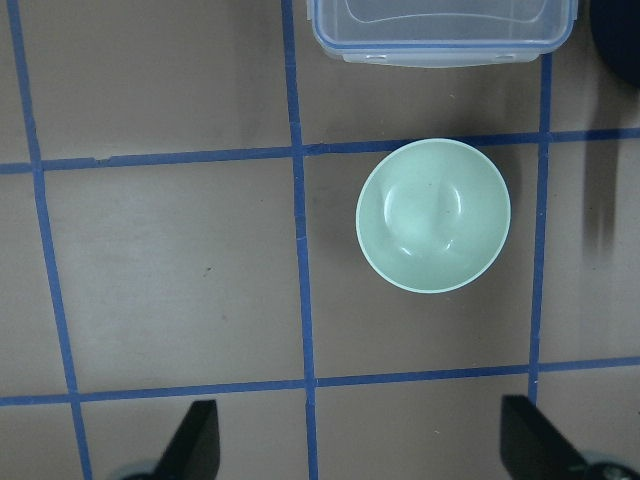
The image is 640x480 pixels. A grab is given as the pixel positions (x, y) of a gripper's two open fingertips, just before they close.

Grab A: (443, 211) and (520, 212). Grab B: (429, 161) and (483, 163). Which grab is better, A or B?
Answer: A

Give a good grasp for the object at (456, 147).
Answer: [[441, 186], [471, 138]]

